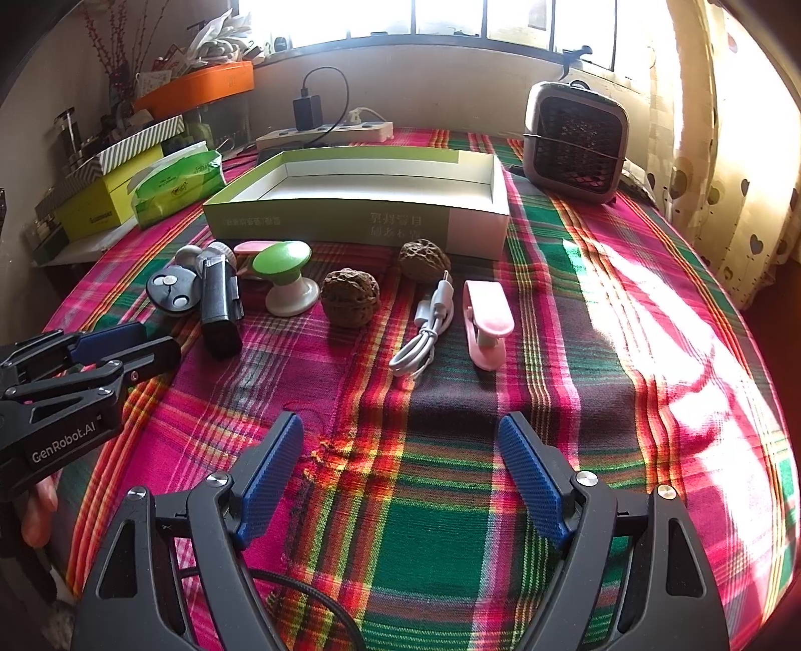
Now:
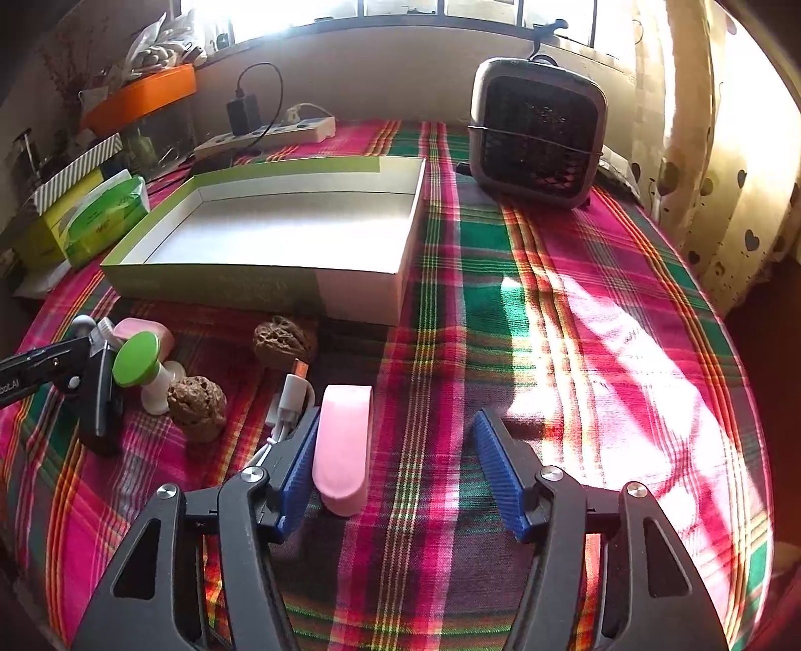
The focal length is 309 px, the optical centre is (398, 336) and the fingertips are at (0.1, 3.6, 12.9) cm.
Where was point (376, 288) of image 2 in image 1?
[492, 226]
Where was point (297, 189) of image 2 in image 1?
[383, 171]
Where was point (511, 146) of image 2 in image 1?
[557, 151]
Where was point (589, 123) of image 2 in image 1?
[616, 136]
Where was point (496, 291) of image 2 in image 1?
[561, 247]
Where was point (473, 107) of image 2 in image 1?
[528, 120]
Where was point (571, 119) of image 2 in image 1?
[602, 132]
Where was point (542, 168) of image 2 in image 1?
[580, 169]
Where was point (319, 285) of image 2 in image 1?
[449, 221]
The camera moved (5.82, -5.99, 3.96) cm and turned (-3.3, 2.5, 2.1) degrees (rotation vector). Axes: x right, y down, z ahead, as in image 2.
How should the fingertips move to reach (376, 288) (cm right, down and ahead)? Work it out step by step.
Match in image 1: (492, 226)
Lens distortion: too large to triangulate
Estimated depth ≈ 13.8 cm
Right of the camera = (x - centre x) * depth / focal length = (376 - 398) * 13.8 / 309 = -1.0 cm
Down from the camera = (y - centre y) * depth / focal length = (288 - 336) * 13.8 / 309 = -2.1 cm
Offset = (right, down, depth) - fingertips = (-1.0, -2.1, 13.8) - (0.1, 3.6, 12.9) = (-1.1, -5.7, 0.9) cm
Between the fingers? no
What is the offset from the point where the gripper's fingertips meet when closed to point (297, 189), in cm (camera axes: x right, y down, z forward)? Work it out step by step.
Match in image 1: (383, 171)
Lens distortion: too large to triangulate
Estimated depth ≈ 24.9 cm
Right of the camera ≈ -9.2 cm
Down from the camera ≈ -13.4 cm
Offset = (right, down, depth) - fingertips = (-9.2, -13.4, 24.9) - (0.1, 3.6, 12.9) = (-9.3, -17.0, 12.0) cm
Between the fingers? no
